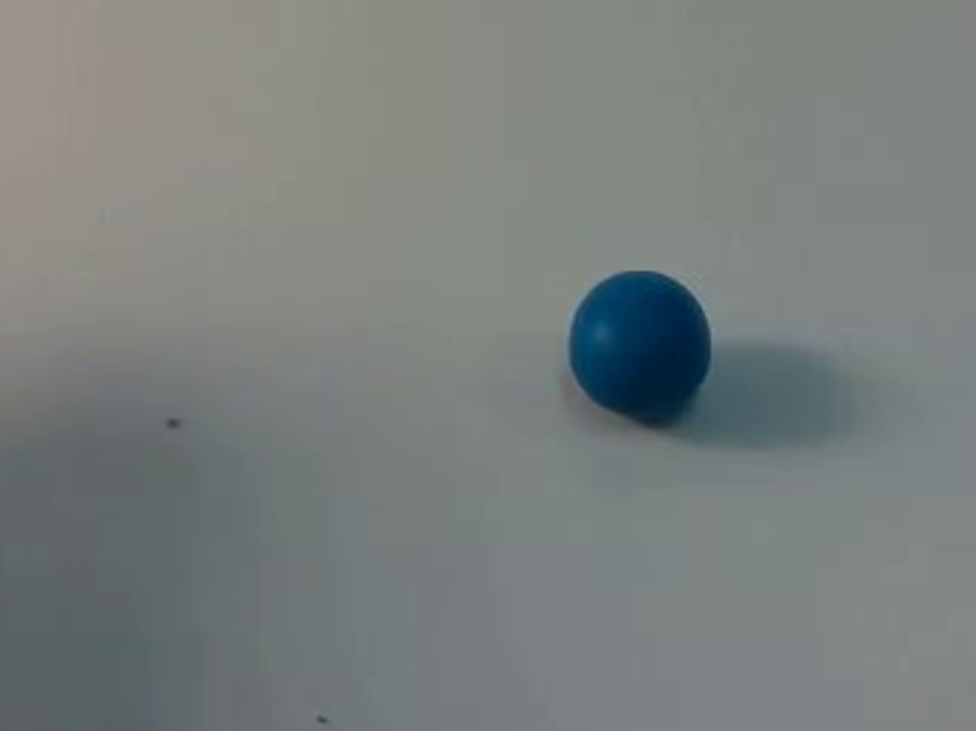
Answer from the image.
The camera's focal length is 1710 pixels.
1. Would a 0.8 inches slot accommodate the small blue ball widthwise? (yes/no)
No.
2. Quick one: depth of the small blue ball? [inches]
19.2
